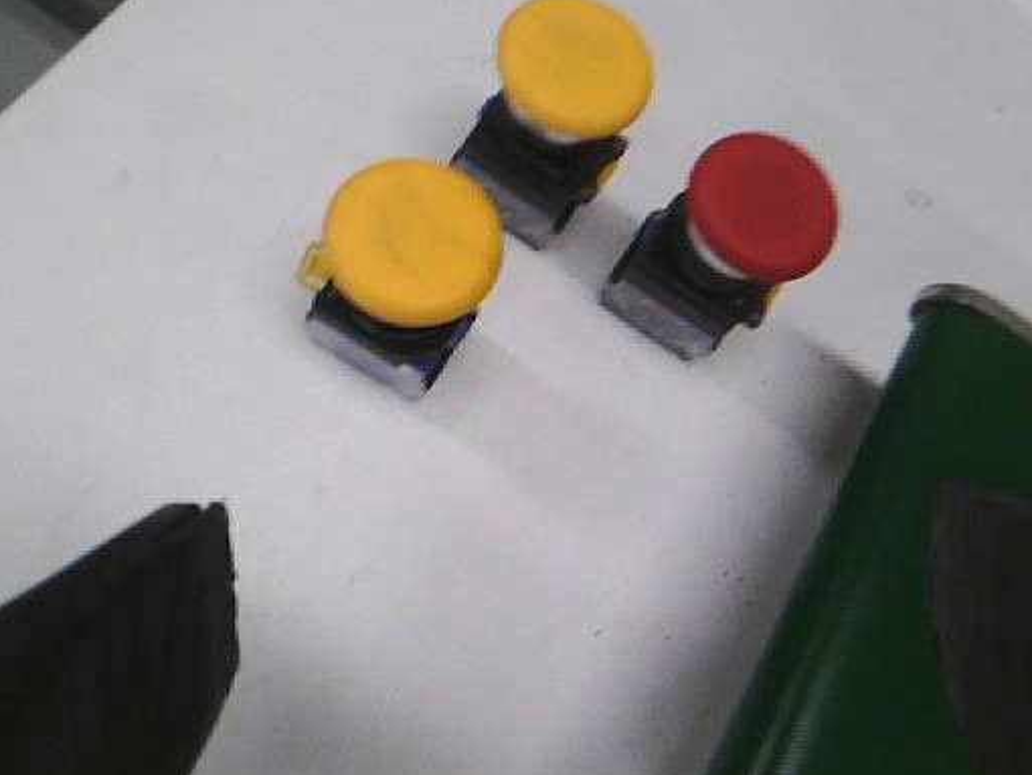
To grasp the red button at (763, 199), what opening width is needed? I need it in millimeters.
38
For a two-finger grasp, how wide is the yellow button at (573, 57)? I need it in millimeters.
38
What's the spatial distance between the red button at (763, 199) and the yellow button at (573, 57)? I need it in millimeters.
56
